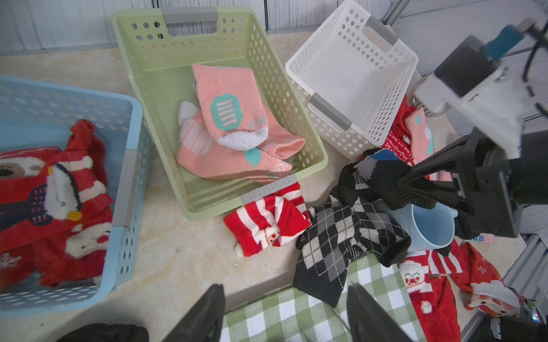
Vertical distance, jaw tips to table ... 0.21 m
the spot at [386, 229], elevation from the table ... 0.04 m
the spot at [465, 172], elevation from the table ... 0.21 m
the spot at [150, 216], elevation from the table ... 0.00 m
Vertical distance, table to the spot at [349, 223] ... 0.04 m
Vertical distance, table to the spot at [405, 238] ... 0.06 m
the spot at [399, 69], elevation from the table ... 0.05 m
